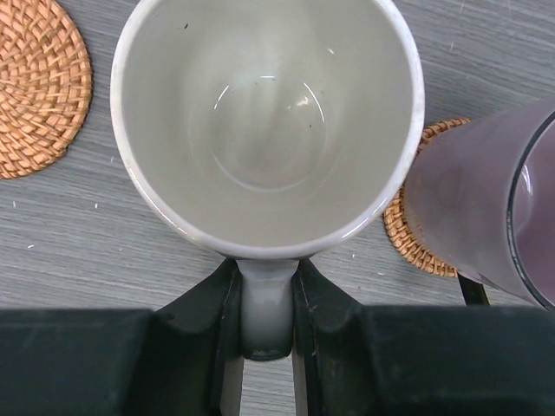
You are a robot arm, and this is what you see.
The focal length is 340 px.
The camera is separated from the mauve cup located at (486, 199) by 12.5 cm.
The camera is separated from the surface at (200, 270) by 19.9 cm.
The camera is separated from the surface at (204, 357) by 6.3 cm.
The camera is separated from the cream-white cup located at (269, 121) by 14.6 cm.
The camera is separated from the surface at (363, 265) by 21.0 cm.
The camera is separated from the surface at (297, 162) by 14.8 cm.
